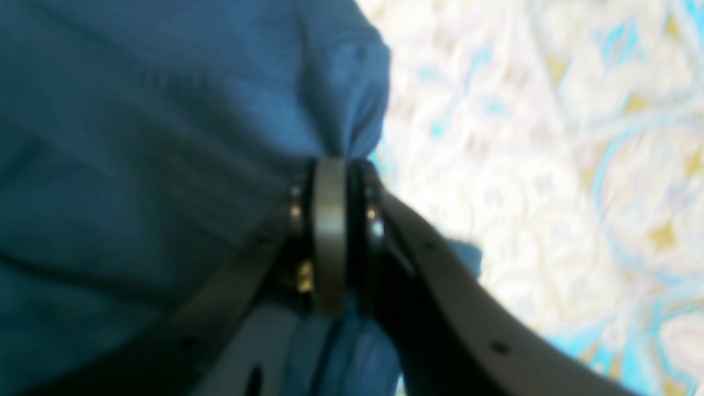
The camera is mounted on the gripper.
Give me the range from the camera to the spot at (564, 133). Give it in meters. 0.201 m
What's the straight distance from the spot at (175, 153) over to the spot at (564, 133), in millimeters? 191 mm
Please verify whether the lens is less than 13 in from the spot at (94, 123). yes
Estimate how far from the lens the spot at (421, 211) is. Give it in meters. 0.193 m
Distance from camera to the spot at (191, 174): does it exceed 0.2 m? no
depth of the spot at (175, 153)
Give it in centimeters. 14.8 cm
